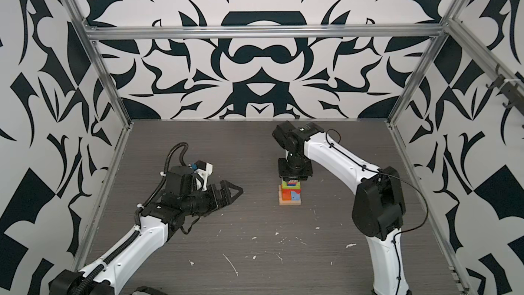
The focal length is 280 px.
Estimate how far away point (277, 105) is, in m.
1.233
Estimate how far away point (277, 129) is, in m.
0.809
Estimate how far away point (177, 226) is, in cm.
63.4
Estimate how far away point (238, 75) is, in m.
1.116
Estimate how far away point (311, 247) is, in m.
0.876
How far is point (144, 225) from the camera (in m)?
0.563
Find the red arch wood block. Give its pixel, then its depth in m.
(286, 194), 0.971 m
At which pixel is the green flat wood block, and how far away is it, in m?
(284, 184), 0.941 m
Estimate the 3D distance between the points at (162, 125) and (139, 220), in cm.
77.4
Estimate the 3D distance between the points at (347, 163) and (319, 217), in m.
0.398
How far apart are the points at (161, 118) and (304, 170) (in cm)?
73.9
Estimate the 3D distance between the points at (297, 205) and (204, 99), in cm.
58.7
